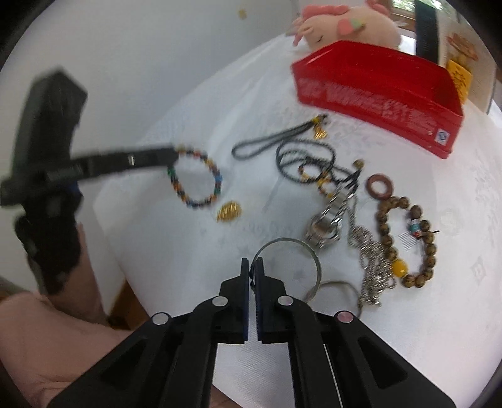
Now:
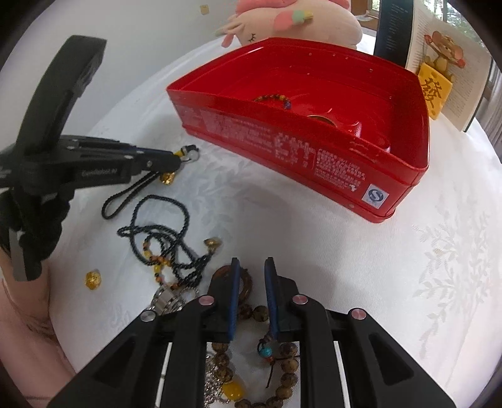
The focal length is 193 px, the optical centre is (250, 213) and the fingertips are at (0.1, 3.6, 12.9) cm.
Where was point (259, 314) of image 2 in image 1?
[404, 203]
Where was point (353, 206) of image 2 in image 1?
[430, 146]
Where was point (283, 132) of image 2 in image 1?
[392, 98]
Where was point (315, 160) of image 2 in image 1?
[409, 116]
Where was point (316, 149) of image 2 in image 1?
[410, 108]
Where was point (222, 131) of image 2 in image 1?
[342, 99]
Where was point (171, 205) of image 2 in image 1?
[314, 145]
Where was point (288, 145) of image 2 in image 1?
[393, 107]
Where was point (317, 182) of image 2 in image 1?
[410, 132]
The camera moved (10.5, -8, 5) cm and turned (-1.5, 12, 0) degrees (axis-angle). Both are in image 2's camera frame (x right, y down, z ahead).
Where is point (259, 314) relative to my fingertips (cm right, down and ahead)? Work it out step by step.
Same point in image 1: (404, 203)
Lens distortion: too large to triangulate
Depth ≈ 11.3 cm
Right of the camera ≈ 0.6 cm
Down from the camera ≈ 6.5 cm
From the fingertips = (right, down, depth) − fingertips = (0.6, 6.5, 11.3) − (0.1, 3.6, 12.9) = (0.5, 2.9, -1.6) cm
Between the fingers? no
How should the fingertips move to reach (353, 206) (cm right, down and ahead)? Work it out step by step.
Same point in image 1: (430, 146)
Lens distortion: too large to triangulate
Depth ≈ 13.4 cm
Right of the camera ≈ 7.9 cm
Down from the camera ≈ -0.6 cm
From the fingertips = (right, down, depth) − fingertips = (7.9, -0.6, 13.4) − (0.1, 3.6, 12.9) = (7.8, -4.2, 0.5) cm
Between the fingers? no
